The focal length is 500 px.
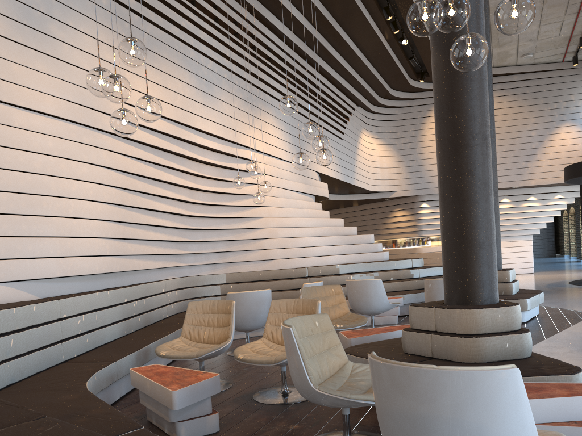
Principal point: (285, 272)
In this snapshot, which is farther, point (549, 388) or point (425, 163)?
point (425, 163)

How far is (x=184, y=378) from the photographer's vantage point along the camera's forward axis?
3.36 m

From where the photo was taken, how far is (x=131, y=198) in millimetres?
5583

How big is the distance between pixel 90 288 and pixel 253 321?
1.82 m

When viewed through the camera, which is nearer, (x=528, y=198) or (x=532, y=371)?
(x=532, y=371)

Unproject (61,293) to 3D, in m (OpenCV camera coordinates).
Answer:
(-2.05, 0.19, 4.60)

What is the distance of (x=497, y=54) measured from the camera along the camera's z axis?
44.2 feet

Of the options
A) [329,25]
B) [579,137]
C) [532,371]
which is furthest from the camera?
[579,137]

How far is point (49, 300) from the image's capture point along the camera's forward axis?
402 cm

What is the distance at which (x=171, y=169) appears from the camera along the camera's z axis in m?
6.39

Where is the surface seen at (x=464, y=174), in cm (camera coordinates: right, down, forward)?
(124, -68, 348)

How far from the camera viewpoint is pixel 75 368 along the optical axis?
12.7ft

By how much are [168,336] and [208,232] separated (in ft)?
8.97

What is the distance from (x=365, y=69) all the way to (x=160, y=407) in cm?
1117

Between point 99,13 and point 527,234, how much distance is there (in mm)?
14966

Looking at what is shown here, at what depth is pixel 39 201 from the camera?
429cm

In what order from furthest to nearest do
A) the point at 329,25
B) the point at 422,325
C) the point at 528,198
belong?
the point at 528,198 → the point at 329,25 → the point at 422,325

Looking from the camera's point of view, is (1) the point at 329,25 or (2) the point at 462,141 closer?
(2) the point at 462,141

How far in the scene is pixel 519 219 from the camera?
52.8 feet

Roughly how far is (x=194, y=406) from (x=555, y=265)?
20.5 meters

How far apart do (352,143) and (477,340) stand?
1087cm

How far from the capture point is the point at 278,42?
932 centimetres

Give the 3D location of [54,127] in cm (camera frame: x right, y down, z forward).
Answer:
(-207, -130, 448)
